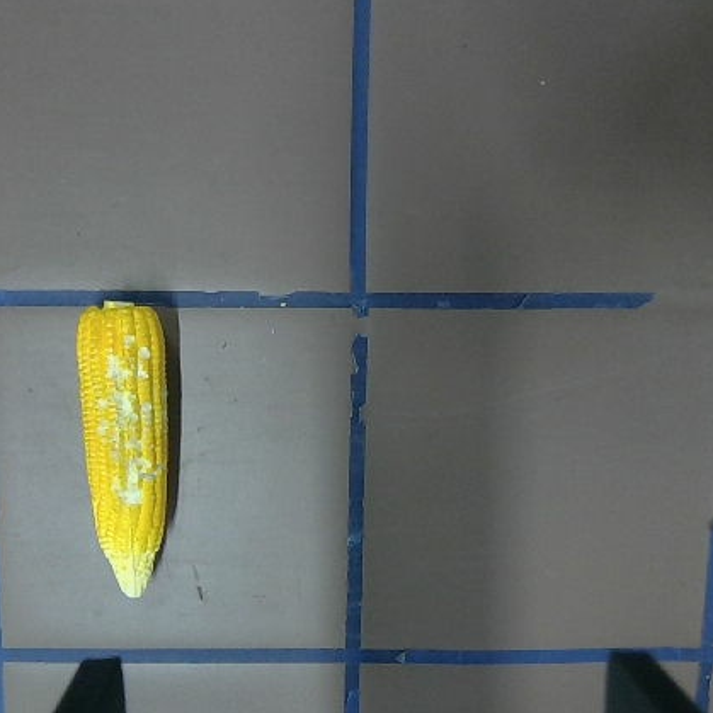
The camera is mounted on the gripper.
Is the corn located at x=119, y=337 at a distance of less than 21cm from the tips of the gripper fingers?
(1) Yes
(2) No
2
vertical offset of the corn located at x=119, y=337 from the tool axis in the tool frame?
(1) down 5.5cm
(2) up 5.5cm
2
